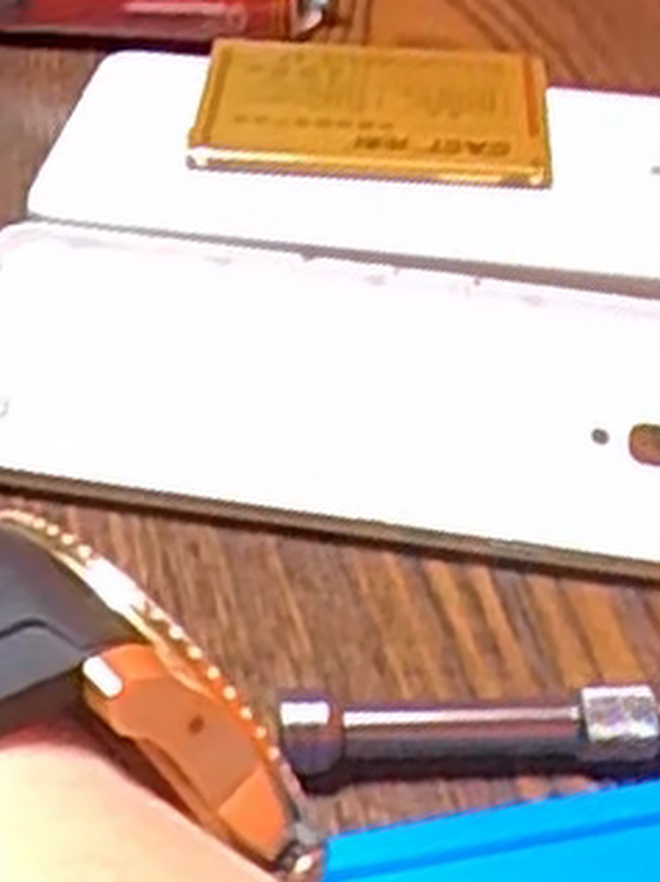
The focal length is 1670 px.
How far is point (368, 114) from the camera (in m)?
0.346
